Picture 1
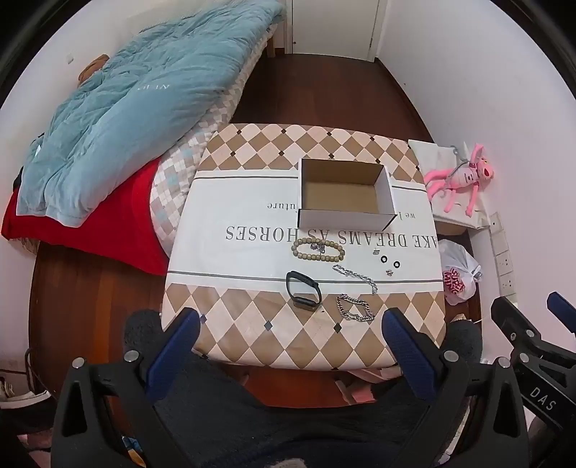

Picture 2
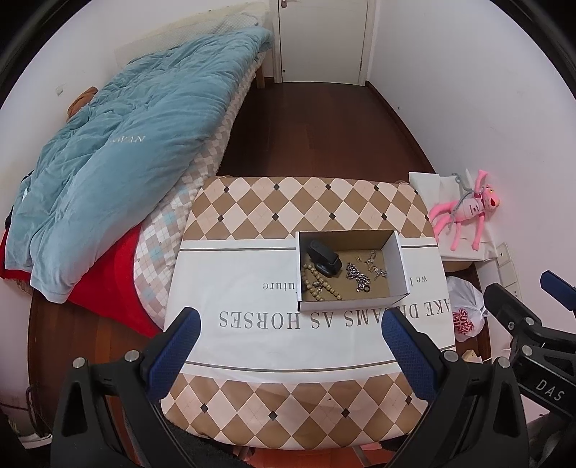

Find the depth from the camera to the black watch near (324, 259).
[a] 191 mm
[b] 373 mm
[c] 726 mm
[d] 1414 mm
b

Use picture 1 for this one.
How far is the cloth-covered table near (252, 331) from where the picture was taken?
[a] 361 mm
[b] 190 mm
a

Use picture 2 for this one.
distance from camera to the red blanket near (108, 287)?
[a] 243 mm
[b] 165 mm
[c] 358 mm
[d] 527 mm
c

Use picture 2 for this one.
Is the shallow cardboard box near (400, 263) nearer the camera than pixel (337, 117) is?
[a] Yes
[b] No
a

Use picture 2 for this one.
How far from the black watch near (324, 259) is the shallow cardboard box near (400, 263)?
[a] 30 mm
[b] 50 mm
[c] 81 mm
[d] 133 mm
d

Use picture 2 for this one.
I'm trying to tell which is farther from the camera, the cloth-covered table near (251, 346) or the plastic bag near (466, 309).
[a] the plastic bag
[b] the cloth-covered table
a

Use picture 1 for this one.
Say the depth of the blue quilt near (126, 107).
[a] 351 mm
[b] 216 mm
a

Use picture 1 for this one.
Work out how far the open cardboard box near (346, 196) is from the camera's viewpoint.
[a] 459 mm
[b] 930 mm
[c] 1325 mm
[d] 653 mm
a

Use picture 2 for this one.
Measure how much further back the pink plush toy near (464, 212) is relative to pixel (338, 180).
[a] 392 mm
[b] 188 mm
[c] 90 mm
b

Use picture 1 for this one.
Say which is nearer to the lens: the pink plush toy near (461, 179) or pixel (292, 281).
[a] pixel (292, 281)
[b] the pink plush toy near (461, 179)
a

